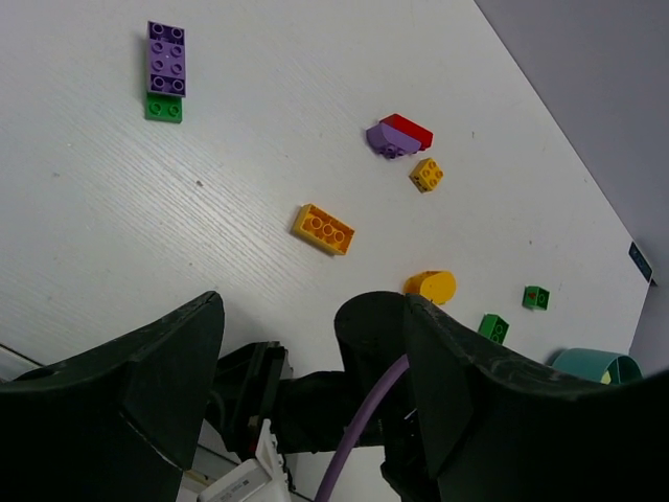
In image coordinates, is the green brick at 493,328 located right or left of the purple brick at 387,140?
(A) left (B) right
(B) right
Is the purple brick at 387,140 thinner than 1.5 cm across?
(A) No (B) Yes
(A) No
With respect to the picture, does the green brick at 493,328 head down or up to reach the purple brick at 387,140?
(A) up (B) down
(A) up
